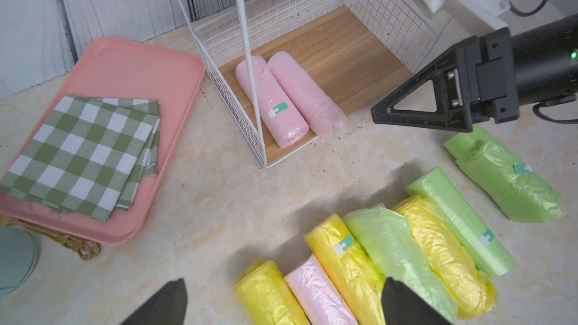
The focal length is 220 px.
How far forward until the jaws are level with the green roll at pixel (432, 186)?
[A] 8.2 centimeters
[B] 17.1 centimeters
[C] 3.9 centimeters
[D] 1.9 centimeters
B
To reach the pink roll at pixel (320, 300), how far do I go left or right, up or down, forward or back?
[A] left: 4.5 centimeters / up: 13.7 centimeters / forward: 8.3 centimeters
[B] right: 4.5 centimeters / up: 13.7 centimeters / forward: 8.3 centimeters
[C] left: 4.5 centimeters / down: 13.7 centimeters / forward: 8.3 centimeters
[D] right: 4.5 centimeters / down: 13.7 centimeters / forward: 8.3 centimeters
D
Need the vertical delta between the gripper's pointing axis and the yellow roll at pixel (471, 288) in gripper coordinates.
[A] up: 12.8 centimeters
[B] down: 12.8 centimeters
B
lateral delta fingertips to the yellow roll at pixel (471, 288)
[A] right: 20.8 centimeters
[B] left: 20.8 centimeters
A
Along the approach direction, how far must the gripper still advance to reach the yellow roll at pixel (471, 288)?
[A] 4.1 centimeters
[B] 9.0 centimeters
[C] 6.1 centimeters
[D] 2.8 centimeters
B
